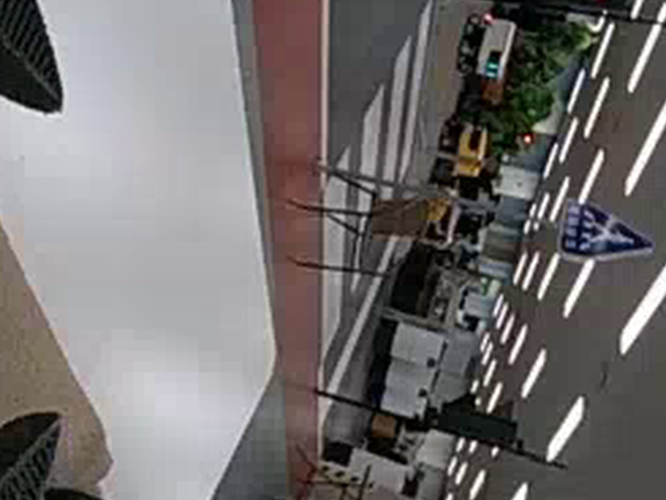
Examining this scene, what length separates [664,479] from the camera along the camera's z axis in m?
3.921

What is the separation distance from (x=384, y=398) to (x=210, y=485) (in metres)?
7.818

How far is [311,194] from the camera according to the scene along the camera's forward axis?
3783 mm

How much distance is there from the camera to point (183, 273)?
596 mm

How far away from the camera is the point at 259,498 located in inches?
176.22

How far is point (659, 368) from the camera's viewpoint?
4.459m

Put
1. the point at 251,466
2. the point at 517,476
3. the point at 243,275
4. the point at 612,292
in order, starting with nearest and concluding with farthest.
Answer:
the point at 243,275, the point at 251,466, the point at 612,292, the point at 517,476

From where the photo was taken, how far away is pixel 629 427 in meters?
4.679

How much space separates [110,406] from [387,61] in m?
4.569

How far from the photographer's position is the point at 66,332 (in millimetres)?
434

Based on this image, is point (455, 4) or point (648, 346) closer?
point (648, 346)

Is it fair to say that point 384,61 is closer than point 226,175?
No

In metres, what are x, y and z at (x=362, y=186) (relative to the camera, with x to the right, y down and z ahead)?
(0.205, -0.458, 4.267)

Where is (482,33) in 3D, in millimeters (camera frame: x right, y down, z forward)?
(1974, -2880, 8005)

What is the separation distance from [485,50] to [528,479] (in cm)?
540.0

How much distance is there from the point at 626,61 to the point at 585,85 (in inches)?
41.28

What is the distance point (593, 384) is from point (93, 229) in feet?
19.817

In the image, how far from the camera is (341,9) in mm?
3431

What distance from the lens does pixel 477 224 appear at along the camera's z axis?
898.0 centimetres

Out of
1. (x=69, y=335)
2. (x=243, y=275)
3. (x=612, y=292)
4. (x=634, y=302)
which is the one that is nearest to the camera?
(x=69, y=335)

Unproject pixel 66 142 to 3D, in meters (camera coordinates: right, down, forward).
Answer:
(-0.178, -0.072, 0.383)

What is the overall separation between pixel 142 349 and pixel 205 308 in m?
0.123

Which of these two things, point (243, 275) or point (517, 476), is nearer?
point (243, 275)
